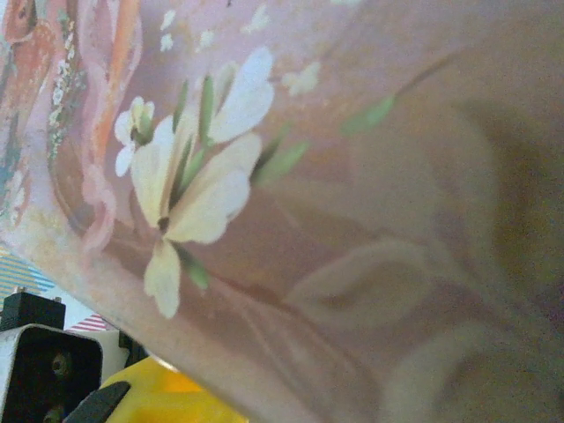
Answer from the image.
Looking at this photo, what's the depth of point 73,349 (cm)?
13.1 centimetres

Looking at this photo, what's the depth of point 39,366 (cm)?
11.7 centimetres

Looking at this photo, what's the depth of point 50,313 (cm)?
13.1 centimetres

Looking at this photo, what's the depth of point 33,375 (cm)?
11.4 centimetres

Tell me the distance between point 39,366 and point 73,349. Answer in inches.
0.6 inches

